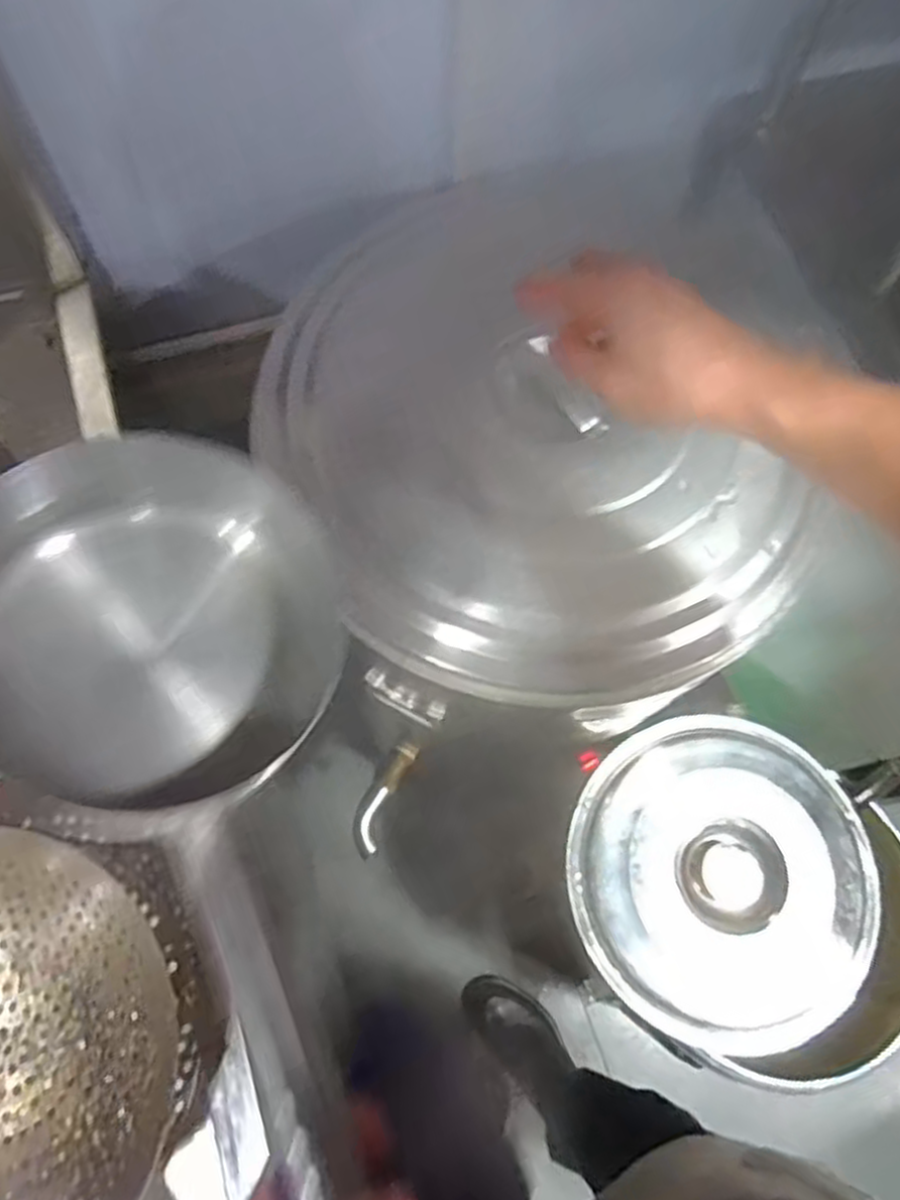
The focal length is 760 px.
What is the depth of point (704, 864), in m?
0.825
